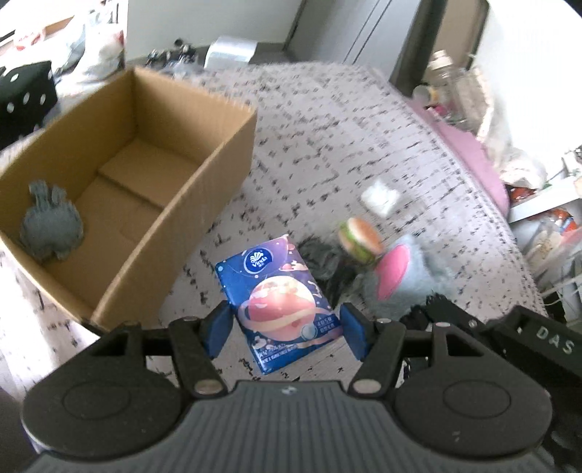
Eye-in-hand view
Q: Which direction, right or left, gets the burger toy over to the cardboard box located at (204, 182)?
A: left
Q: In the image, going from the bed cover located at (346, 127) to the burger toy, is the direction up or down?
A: down
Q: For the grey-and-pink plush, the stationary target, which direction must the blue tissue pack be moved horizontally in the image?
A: right
